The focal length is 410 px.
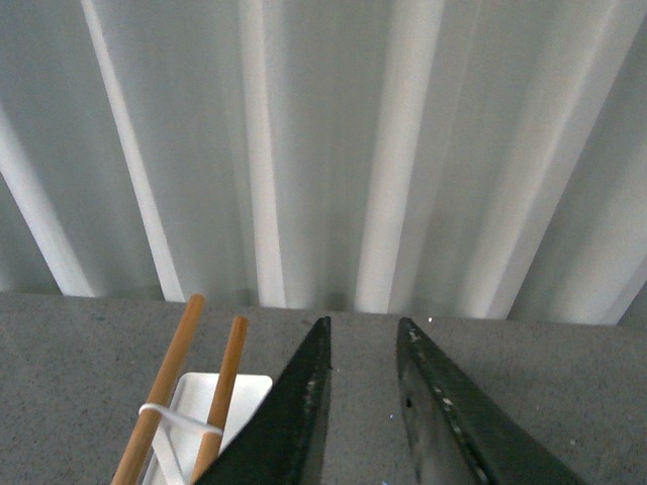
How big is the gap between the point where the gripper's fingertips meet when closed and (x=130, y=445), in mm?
232

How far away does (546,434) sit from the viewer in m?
0.43

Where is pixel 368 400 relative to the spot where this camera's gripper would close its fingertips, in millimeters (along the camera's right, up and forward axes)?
(44, -154, 360)

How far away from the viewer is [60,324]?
53.9cm

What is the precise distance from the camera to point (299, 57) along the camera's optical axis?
1.256ft

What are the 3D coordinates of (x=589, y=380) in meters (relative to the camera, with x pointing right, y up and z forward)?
(0.332, -0.164, 0.496)

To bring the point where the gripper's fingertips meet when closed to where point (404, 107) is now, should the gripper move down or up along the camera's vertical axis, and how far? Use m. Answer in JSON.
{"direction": "up", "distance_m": 0.163}

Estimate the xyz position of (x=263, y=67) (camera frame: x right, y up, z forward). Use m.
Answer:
(-0.056, 0.170, 0.376)

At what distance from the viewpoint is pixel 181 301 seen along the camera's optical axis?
0.58 meters

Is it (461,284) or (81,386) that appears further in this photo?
(461,284)

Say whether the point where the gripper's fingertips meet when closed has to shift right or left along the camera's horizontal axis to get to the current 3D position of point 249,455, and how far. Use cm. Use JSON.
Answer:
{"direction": "left", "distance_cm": 2.0}

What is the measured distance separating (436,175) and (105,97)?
1.256 feet

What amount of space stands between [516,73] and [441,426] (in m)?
0.43

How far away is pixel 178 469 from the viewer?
0.34 metres

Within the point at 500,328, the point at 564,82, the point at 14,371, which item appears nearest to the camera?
the point at 564,82

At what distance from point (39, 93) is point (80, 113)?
0.04 m

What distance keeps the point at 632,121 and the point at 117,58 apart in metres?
0.53

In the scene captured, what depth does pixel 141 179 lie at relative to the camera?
1.485ft

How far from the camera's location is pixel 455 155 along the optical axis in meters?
0.46

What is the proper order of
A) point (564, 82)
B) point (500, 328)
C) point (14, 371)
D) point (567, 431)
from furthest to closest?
1. point (500, 328)
2. point (14, 371)
3. point (567, 431)
4. point (564, 82)

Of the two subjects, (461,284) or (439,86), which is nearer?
(439,86)

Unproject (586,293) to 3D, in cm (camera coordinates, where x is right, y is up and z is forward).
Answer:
(36.2, -6.2, 54.9)

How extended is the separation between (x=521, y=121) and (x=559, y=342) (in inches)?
12.26

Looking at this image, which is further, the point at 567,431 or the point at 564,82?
the point at 567,431

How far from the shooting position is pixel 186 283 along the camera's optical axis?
56.3 cm

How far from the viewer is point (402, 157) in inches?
17.15

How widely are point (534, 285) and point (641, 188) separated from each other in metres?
0.19
